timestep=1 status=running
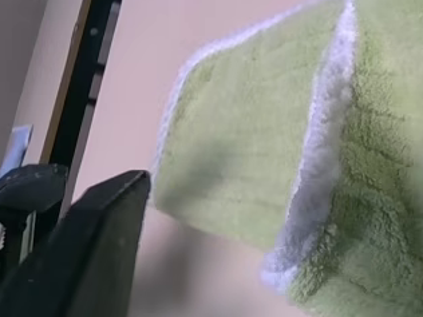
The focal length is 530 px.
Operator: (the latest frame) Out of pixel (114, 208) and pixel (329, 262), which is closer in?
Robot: pixel (114, 208)
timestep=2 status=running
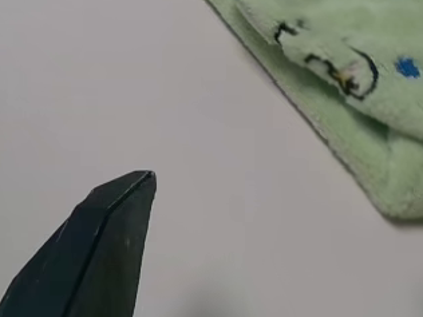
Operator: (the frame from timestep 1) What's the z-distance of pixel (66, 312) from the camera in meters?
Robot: about 0.078m
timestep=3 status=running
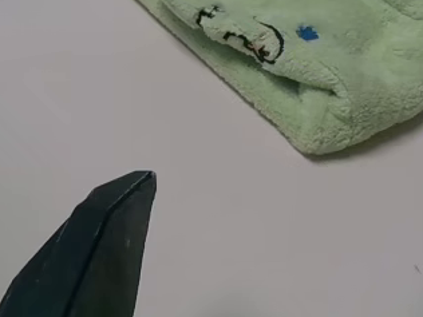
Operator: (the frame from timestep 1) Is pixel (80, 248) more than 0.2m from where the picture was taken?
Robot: no
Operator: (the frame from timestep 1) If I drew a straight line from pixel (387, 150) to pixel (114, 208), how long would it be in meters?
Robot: about 0.080m
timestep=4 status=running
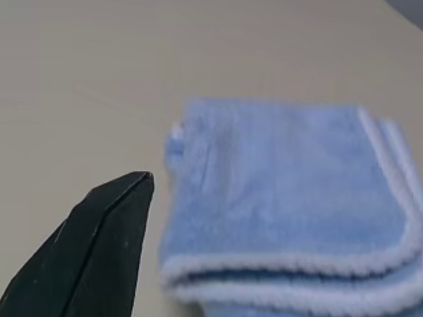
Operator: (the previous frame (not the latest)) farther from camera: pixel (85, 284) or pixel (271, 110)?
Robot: pixel (271, 110)
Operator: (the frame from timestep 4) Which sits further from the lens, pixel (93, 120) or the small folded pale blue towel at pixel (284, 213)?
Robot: pixel (93, 120)
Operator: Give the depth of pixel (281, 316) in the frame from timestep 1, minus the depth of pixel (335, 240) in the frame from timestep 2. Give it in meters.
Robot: 0.058m
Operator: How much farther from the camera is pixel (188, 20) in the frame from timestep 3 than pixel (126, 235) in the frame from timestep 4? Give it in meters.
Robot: 0.144m
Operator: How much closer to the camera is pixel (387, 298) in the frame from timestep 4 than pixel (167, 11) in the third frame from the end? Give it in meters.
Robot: 0.069m
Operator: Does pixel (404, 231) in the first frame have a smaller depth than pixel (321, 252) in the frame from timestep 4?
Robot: yes
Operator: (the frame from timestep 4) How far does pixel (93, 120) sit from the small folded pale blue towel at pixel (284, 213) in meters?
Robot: about 0.187m
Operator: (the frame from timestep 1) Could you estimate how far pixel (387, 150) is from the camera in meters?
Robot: about 0.145m
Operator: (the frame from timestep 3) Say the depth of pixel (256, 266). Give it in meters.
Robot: about 0.192m
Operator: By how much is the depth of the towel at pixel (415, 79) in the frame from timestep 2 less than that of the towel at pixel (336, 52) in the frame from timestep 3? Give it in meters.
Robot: 0.042m
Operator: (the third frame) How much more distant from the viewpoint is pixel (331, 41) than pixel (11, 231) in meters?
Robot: about 0.034m
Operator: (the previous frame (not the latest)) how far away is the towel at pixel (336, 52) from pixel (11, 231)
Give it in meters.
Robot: about 0.154m
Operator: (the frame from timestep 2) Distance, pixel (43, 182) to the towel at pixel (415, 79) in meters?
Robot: about 0.141m
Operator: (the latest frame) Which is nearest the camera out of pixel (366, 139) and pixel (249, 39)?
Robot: pixel (366, 139)
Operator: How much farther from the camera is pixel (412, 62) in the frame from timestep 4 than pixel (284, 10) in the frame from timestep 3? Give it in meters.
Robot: 0.280m
